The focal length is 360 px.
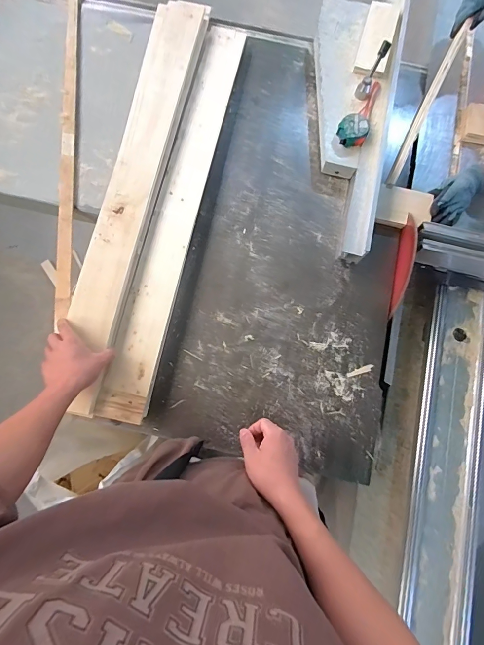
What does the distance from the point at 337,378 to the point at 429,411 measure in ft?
0.89

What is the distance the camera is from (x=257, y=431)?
1.912ft

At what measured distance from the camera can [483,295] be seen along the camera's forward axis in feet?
2.98

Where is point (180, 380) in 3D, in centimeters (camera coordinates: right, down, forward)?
(-12.4, 11.9, 72.2)

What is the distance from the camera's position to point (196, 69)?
82.1cm

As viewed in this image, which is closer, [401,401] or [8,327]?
[401,401]

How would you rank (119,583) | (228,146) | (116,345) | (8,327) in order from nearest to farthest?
1. (119,583)
2. (116,345)
3. (228,146)
4. (8,327)

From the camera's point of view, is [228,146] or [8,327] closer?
[228,146]

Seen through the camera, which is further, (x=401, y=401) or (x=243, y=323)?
(x=401, y=401)

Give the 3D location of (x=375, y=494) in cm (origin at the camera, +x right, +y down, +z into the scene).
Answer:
(31.9, 41.1, 84.9)

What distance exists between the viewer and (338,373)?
75.4 centimetres

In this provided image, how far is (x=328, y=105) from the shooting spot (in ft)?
2.68

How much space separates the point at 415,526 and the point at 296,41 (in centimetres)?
118.6

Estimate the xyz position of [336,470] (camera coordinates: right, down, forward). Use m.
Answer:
(0.191, 0.298, 0.716)

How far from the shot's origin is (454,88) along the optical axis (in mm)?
917

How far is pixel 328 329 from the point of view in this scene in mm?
774

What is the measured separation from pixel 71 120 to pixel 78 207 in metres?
0.21

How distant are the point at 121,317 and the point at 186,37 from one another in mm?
643

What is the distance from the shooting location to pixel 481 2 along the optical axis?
2.558 ft

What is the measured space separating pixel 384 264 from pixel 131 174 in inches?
23.07

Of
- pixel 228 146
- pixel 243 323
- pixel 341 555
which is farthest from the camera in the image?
pixel 228 146

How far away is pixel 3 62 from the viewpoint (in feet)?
2.62

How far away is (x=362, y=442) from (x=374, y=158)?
616 millimetres
